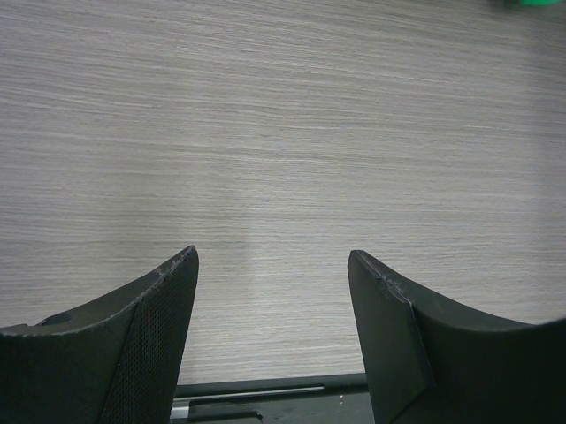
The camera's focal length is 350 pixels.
1. How much distance separates the camera from the surface at (171, 200)?
a) 503 mm b) 222 mm c) 334 mm d) 757 mm
c) 334 mm
2. Determine the distance from the surface at (171, 200) to the surface at (551, 261).
a) 456 mm b) 854 mm
a) 456 mm
3. The surface at (443, 40) is less than 700 mm from camera, true?
a) Yes b) No
a) Yes
4. From the surface at (294, 211), how far is the surface at (168, 188)?
a) 78 mm b) 126 mm
b) 126 mm
5. Depth estimate for the surface at (168, 188), please.
a) 718 mm b) 335 mm c) 490 mm
b) 335 mm
6. How far is the surface at (162, 132) from where the picture was taken?
a) 728 mm b) 336 mm c) 155 mm
b) 336 mm
7. what is distance of the surface at (551, 261) to the camera
a) 876 mm b) 3706 mm c) 426 mm d) 1802 mm
c) 426 mm
